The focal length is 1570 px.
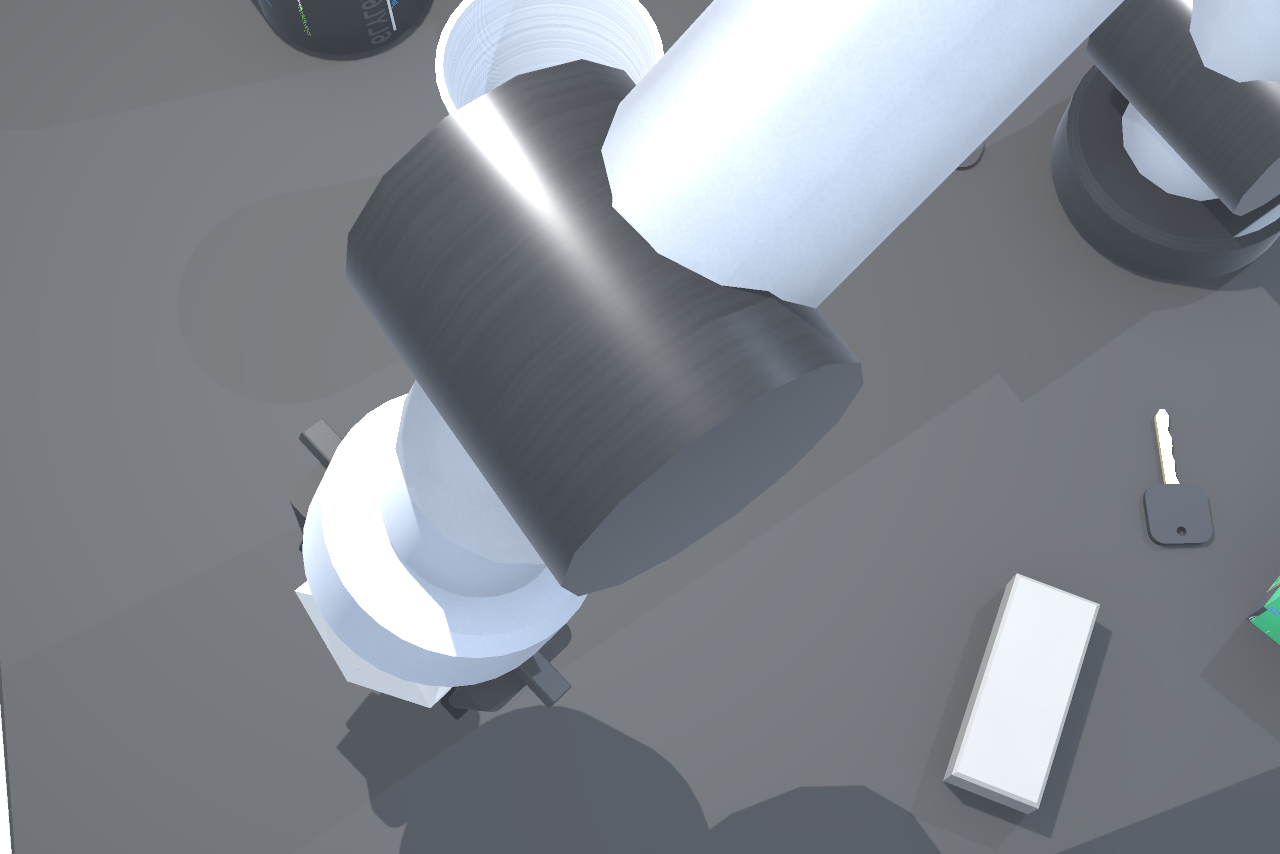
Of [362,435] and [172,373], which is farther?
[172,373]

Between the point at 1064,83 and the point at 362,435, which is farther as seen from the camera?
the point at 1064,83

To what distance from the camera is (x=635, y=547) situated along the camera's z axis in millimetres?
351

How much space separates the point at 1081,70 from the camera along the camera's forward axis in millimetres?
727

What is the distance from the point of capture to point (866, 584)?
2.105ft

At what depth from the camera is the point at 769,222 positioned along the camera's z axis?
0.320 m

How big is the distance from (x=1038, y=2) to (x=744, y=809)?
0.383 m

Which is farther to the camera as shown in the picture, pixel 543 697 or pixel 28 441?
pixel 28 441

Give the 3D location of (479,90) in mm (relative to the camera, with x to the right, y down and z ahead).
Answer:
(-66, -138, 644)

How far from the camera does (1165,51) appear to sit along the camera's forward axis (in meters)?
0.601

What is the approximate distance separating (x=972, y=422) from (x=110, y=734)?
374 millimetres

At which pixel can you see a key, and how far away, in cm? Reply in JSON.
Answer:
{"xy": [1174, 500], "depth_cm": 65.1}

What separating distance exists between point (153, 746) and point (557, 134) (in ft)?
1.258

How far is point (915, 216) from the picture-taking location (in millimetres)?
700

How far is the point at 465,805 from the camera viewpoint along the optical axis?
24.03 inches

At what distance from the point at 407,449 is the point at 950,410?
0.331m

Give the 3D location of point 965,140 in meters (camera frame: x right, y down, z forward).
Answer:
(0.067, -0.059, 0.325)

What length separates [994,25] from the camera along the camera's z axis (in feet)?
1.009
